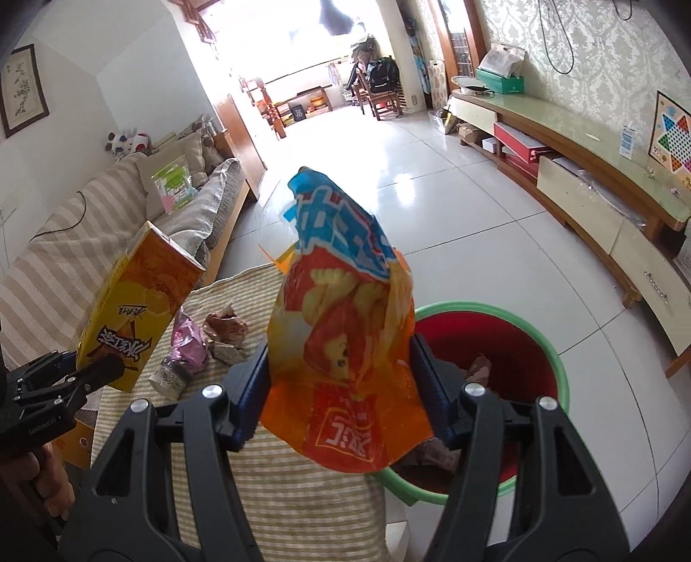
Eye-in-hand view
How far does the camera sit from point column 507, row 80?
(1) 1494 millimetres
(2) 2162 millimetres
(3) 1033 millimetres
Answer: 3
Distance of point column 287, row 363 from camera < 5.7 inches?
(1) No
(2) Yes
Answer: 2
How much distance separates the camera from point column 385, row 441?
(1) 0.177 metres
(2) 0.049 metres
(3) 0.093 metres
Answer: 3
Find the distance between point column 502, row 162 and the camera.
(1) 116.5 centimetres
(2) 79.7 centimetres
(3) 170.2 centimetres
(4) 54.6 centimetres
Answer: 1
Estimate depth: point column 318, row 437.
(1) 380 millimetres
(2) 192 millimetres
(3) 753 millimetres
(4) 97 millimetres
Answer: 4
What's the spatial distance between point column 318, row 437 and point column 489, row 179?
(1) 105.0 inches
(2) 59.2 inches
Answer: 2
